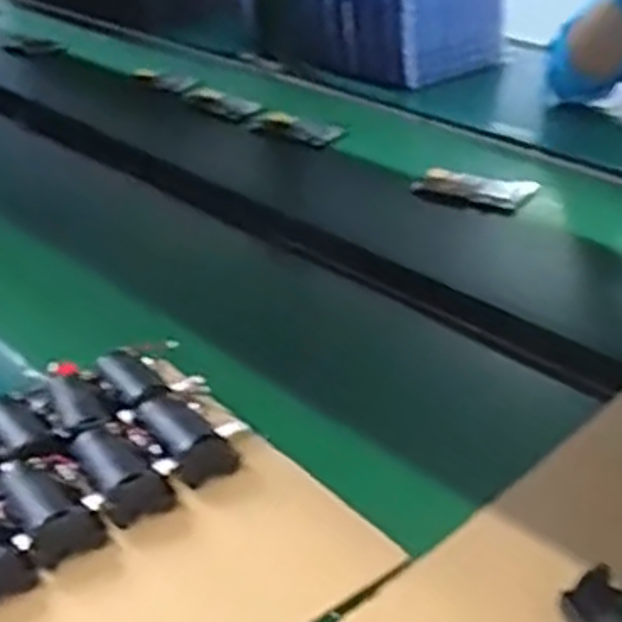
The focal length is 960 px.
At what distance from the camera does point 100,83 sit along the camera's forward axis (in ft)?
5.288

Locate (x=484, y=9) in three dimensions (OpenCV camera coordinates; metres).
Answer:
(0.245, -0.426, 1.369)

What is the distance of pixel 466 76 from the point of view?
4.647 feet

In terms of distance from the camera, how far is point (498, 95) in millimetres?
1447

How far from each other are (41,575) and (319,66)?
3.199 ft

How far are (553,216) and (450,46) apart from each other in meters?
0.280

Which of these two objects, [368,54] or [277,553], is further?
[368,54]

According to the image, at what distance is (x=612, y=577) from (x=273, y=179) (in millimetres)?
1054

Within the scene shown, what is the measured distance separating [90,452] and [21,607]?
0.107 metres

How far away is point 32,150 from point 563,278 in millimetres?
722

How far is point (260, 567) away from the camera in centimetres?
63.5

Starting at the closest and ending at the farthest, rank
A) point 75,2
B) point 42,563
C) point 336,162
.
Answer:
point 42,563 < point 336,162 < point 75,2

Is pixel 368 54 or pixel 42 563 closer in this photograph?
pixel 42 563

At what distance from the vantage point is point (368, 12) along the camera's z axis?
1.319 metres

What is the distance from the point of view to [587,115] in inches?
52.78

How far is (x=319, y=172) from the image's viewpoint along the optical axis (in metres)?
1.469

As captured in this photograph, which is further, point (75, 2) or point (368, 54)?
point (75, 2)

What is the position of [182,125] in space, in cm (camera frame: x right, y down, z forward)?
(-20.2, -29.2, 152.8)

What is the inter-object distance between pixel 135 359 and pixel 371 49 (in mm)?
753

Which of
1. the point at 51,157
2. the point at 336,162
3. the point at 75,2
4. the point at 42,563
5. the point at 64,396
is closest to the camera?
the point at 42,563

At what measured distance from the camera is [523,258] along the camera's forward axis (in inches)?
53.03

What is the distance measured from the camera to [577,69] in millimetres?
1195

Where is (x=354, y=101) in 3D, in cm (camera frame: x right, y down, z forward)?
(6.1, -29.2, 135.5)
